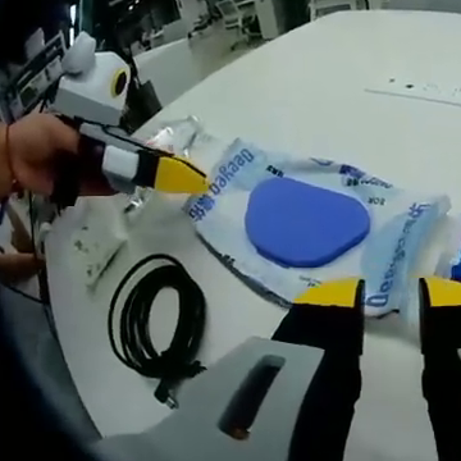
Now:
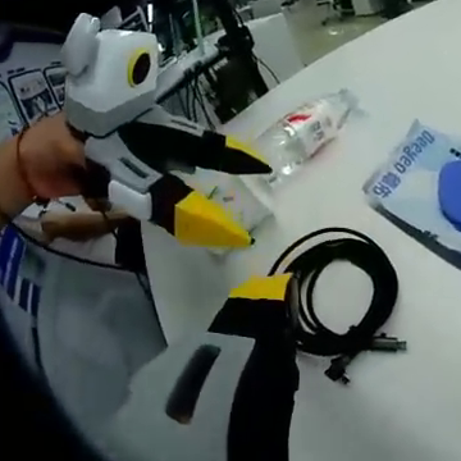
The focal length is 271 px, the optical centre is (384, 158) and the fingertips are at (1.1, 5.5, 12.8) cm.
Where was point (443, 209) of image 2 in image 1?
[248, 232]
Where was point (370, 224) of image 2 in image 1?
[189, 250]
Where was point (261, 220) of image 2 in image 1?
[116, 251]
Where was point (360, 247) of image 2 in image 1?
[176, 274]
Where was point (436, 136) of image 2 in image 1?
[255, 154]
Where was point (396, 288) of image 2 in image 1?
[203, 315]
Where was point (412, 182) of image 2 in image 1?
[226, 204]
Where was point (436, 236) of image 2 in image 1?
[233, 261]
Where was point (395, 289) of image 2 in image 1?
[202, 316]
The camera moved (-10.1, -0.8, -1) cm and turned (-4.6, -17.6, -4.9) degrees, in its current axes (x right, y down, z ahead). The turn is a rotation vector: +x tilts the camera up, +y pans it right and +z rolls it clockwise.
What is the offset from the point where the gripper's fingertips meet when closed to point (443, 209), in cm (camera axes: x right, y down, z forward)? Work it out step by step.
Match in image 1: (248, 232)
Lens distortion: too large to triangulate
Estimated depth ~ 22.9 cm
Right of the camera ~ 5.1 cm
Down from the camera ~ 4.5 cm
Offset = (right, down, depth) - fingertips = (5.1, 4.5, 22.9) - (1.1, 5.5, 12.8) = (4.0, -1.0, 10.1) cm
Between the fingers? no
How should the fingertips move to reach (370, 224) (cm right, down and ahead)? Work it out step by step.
Match in image 1: (189, 250)
Lens distortion: too large to triangulate
Estimated depth ~ 24.7 cm
Right of the camera ~ -1.3 cm
Down from the camera ~ 6.2 cm
Offset = (right, down, depth) - fingertips = (-1.3, 6.2, 24.7) - (1.1, 5.5, 12.8) = (-2.4, 0.7, 11.9) cm
Between the fingers? no
